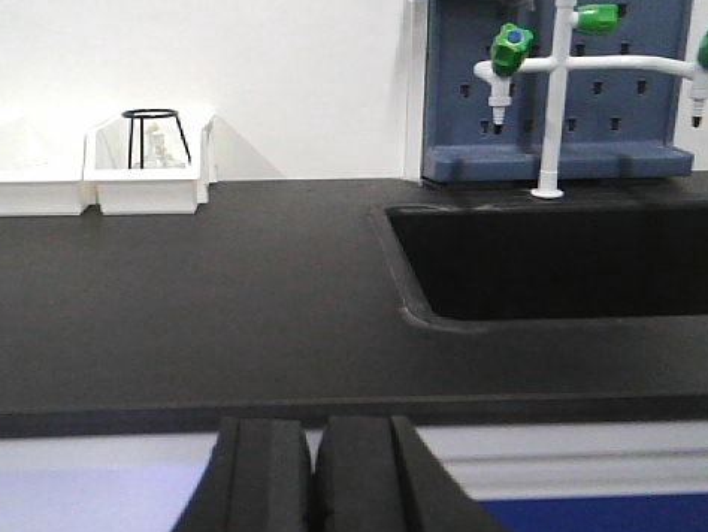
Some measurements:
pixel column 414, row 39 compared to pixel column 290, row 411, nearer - pixel column 290, row 411
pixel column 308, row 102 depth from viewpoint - 120.7 cm
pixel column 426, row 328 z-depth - 66.5 cm
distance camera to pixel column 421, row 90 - 120.6 cm
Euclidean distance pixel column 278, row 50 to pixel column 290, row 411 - 79.2 cm
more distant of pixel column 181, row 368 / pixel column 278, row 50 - pixel column 278, row 50
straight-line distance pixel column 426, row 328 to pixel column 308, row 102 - 64.6 cm
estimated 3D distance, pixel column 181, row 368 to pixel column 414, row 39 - 77.6 cm
